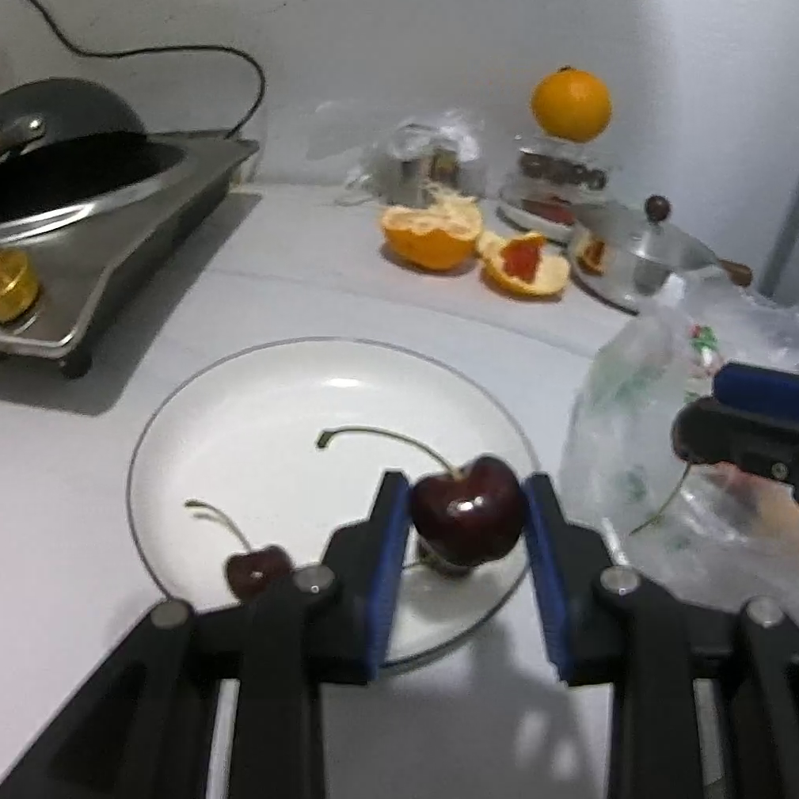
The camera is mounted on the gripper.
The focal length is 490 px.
If the wok should be pushed away from the dark red cherry located at (466, 520), do the fingers go on its left or right side in the camera image?
[A] right
[B] left
=> A
If you guide a person facing the camera toward the wok by clock directions, with 12 straight ahead, is it closer to 3 o'clock or 9 o'clock?
[A] 9 o'clock
[B] 3 o'clock
=> B
A robot must reject the incorrect claim about distance to the camera. Which does it reject: the wok is nearer or the dark red cherry located at (466, 520) is nearer?
[A] the dark red cherry is nearer
[B] the wok is nearer
=> B
If this scene were split into depth-ordered layers for compositing, would the layer for the wok sit above the layer for the whole orange located at (571, 104)?
[A] yes
[B] no
=> A
Suppose two grippers wait at opposite side edges of the image. Which one, right or left, has the longer reach to the metal lidded pot located at (650, 257)?
[A] left
[B] right
=> A
